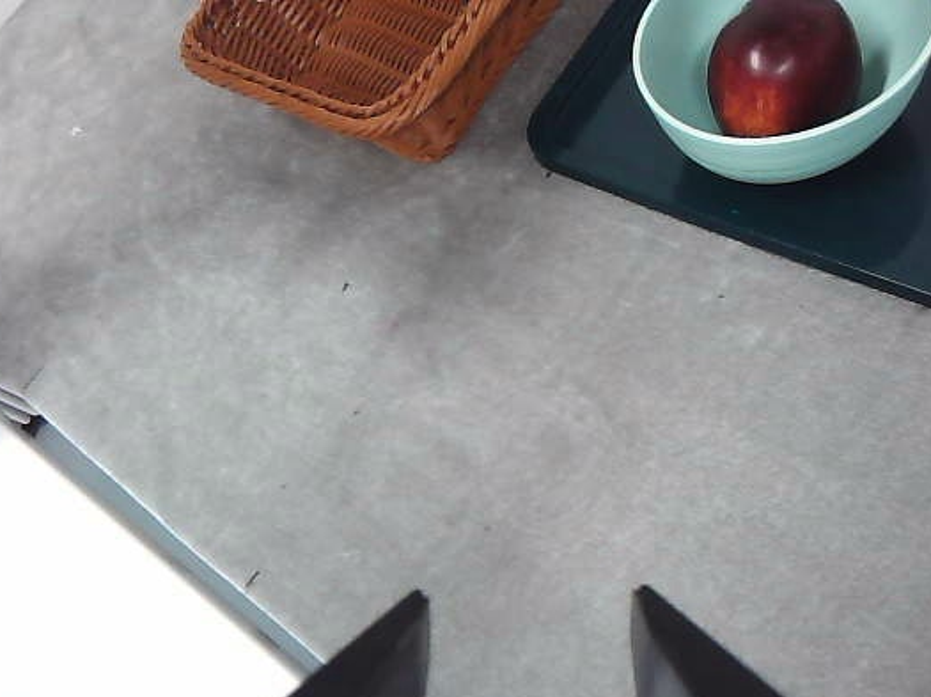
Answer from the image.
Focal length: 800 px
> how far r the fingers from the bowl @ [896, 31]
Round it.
around 32 centimeters
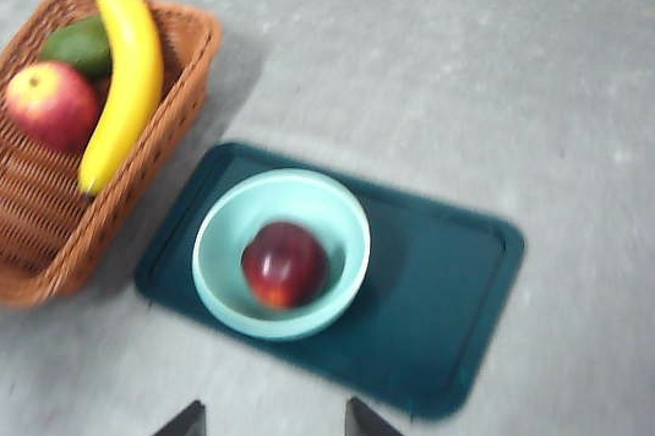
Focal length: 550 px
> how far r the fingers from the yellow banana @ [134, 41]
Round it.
around 40 centimeters
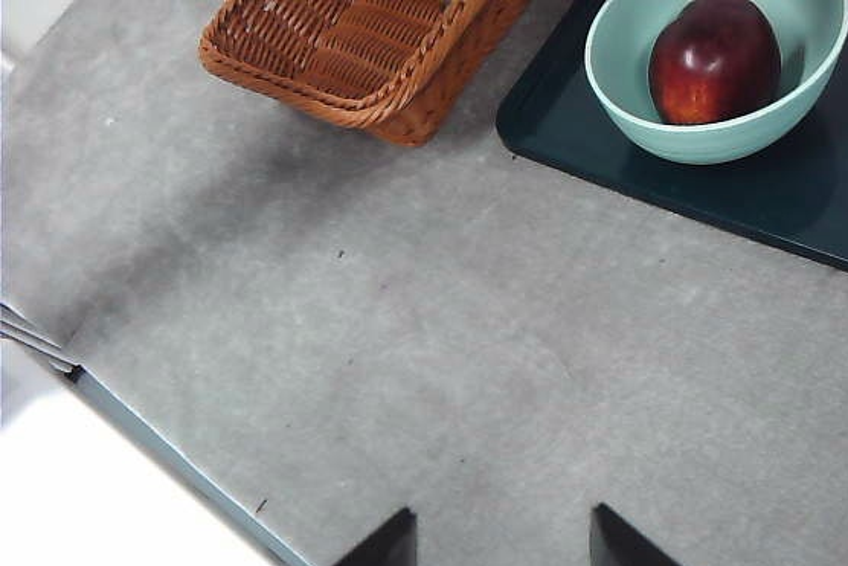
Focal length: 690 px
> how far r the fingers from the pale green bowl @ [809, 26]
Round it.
around 32 centimeters
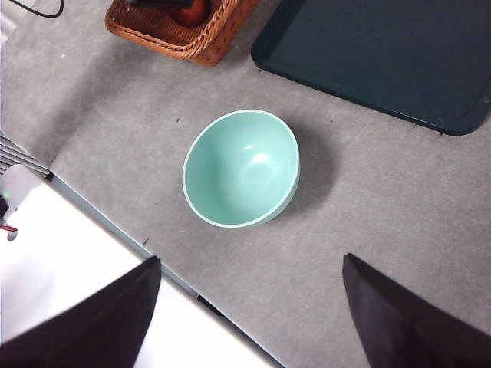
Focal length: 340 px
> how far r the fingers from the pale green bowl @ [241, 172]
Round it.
around 27 centimeters
